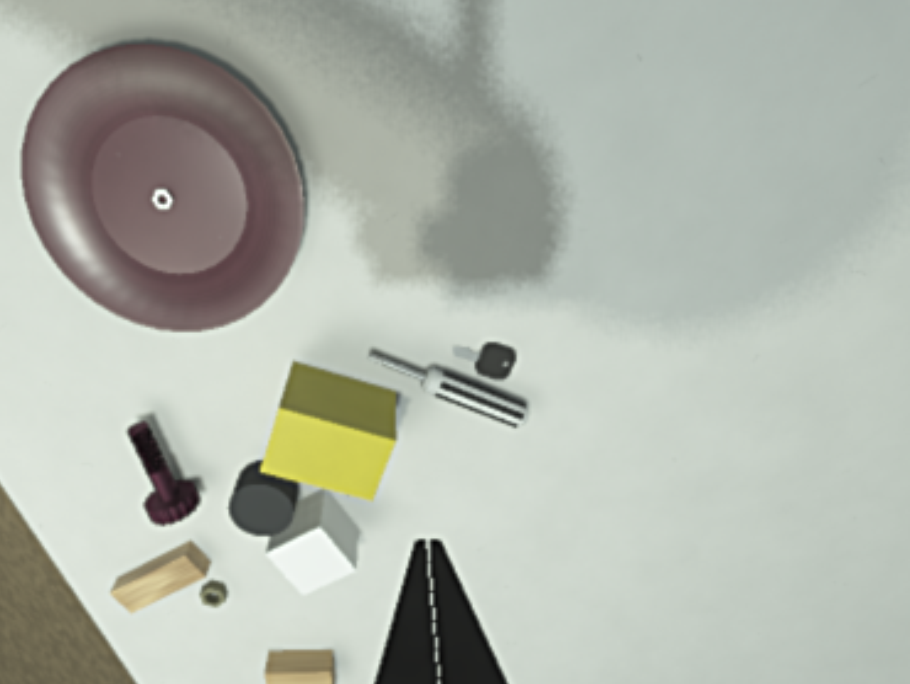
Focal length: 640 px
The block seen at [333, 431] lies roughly 214 mm from the fingertips.
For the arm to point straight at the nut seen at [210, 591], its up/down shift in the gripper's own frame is 258 mm down.
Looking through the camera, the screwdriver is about 422 mm away.
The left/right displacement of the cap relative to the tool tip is 98 mm to the left.
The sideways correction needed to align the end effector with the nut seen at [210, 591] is 153 mm to the left.
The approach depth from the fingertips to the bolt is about 239 mm.
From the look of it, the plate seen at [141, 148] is 366 mm from the camera.
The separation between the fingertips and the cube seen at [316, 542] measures 287 mm.
